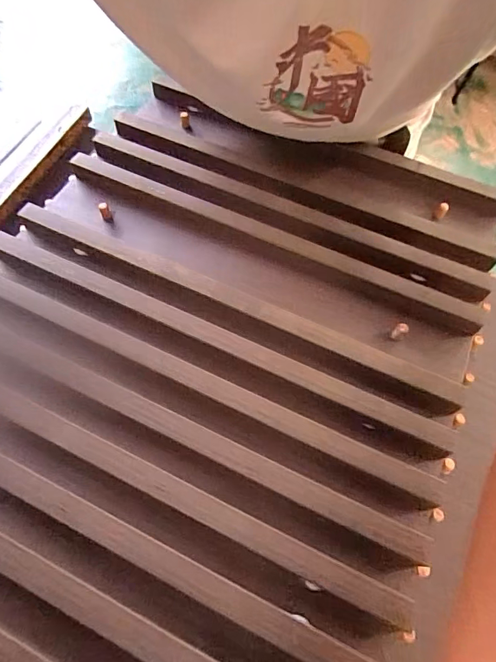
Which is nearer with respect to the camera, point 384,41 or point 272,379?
point 384,41

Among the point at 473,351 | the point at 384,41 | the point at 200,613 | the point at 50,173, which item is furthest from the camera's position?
the point at 50,173

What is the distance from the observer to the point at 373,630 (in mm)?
272

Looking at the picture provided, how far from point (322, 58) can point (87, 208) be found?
29.4cm

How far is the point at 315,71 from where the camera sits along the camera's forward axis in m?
0.258

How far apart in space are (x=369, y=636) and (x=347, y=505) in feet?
0.252

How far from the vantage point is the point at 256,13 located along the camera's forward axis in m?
0.223

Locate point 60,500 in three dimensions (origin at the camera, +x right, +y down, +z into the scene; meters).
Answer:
(-0.129, 0.117, 0.296)

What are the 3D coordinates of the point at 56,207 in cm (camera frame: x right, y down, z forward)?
(-19.9, -12.9, 44.5)

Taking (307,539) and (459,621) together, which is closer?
(459,621)

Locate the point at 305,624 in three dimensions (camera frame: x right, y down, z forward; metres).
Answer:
(0.036, 0.186, 0.272)

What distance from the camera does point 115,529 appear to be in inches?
11.44

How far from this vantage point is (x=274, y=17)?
22.1cm

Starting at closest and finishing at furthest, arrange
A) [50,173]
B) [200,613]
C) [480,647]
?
[480,647] → [200,613] → [50,173]

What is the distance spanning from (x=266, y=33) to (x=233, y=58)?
0.025 m

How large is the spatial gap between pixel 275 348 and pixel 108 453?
154 millimetres

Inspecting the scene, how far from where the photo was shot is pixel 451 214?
1.495 ft

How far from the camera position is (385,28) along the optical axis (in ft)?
0.731

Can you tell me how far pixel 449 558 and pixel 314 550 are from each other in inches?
4.82

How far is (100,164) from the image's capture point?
1.496ft

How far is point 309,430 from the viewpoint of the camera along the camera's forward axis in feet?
1.079

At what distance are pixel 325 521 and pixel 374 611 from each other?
60 mm

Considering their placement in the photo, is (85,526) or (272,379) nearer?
(85,526)
